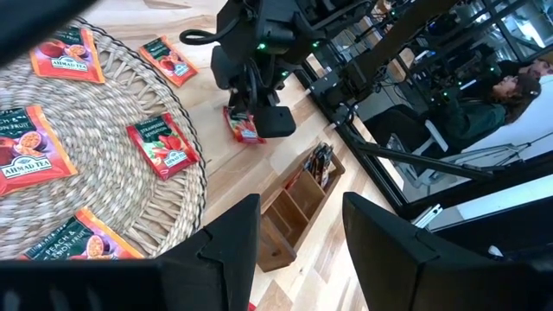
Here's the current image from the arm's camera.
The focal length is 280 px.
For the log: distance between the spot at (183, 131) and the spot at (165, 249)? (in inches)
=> 6.2
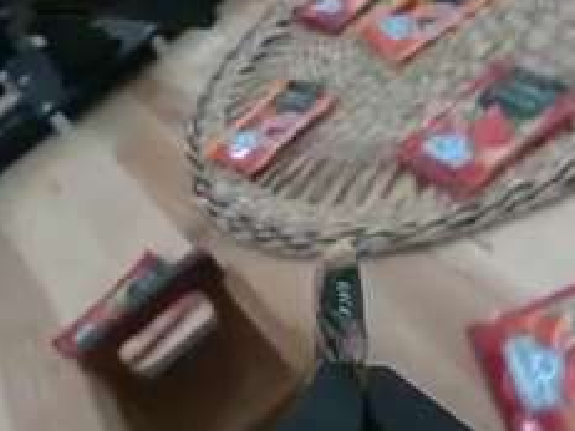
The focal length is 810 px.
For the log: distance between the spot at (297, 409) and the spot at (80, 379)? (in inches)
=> 13.9
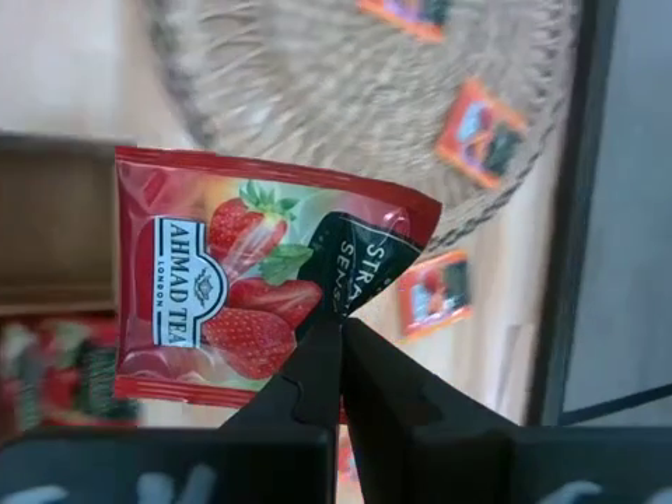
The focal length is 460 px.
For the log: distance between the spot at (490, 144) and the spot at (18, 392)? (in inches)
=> 14.7
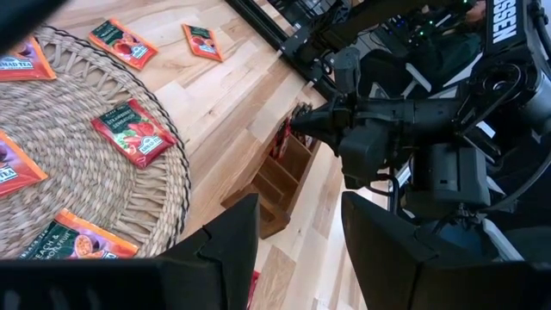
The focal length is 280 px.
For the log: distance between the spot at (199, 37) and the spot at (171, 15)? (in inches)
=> 2.4
